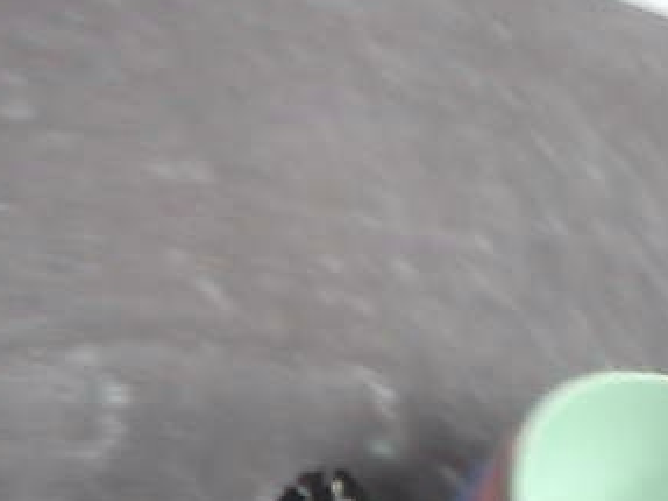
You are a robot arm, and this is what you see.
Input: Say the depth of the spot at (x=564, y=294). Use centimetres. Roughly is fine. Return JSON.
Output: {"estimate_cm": 59}
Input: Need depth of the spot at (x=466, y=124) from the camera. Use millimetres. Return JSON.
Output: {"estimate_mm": 671}
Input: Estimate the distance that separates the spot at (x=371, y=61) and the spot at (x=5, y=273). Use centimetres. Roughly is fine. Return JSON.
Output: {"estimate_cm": 33}
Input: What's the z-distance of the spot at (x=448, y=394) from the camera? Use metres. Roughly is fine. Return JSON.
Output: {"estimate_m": 0.48}
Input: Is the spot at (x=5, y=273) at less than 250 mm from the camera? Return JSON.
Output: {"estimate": false}
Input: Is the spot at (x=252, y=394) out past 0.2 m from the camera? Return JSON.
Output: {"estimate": true}
